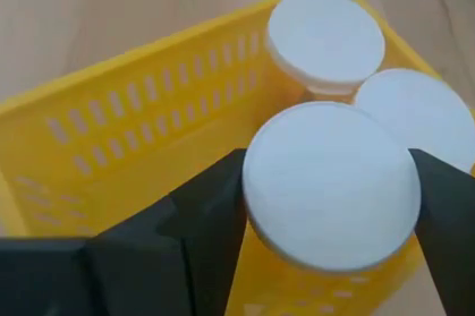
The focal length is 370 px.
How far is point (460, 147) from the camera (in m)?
0.12
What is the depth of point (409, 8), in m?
0.26
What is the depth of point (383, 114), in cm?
12.5
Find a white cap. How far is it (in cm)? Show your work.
Location: (331, 188)
Opposite edges: (258, 132), (402, 245)
Size in pixels = √((402 - 258)² + (245 - 132)²) = 183 px
True size ≈ 4.7 cm
Distance from the camera = focal length × true size / size in pixels = 370 × 4.7 / 183 = 9.5 cm
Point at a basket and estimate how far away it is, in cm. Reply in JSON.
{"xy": [87, 146], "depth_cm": 14.1}
